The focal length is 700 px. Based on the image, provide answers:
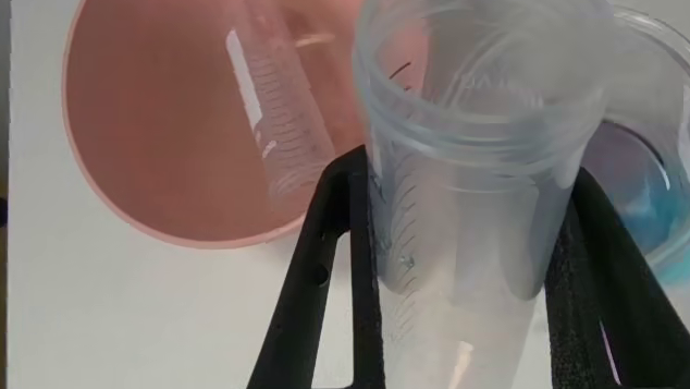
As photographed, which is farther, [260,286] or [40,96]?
[40,96]

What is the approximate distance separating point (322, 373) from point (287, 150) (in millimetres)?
104

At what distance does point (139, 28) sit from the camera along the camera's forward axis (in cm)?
31.4

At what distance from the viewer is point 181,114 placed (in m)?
0.331

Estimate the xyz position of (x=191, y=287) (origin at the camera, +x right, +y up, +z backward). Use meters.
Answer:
(-0.074, -0.045, -0.348)

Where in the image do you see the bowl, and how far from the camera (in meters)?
(165,83), 0.328 meters

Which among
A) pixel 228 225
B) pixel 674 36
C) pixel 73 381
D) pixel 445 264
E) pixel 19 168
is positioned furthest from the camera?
pixel 19 168

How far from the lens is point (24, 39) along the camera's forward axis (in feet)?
1.347

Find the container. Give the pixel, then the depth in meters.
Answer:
(688, 126), 0.187 meters

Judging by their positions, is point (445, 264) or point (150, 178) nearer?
point (445, 264)

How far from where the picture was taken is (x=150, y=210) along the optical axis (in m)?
0.282

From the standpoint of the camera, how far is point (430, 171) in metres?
0.096

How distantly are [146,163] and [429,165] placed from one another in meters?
0.231

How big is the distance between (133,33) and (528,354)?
21.8 centimetres

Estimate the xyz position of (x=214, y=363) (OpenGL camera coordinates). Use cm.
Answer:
(-6.0, -7.9, -33.6)

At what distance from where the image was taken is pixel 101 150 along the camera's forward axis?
29.0cm

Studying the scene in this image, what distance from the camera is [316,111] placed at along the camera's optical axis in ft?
0.950

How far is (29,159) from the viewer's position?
39.6 centimetres

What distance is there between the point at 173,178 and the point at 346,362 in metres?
0.111
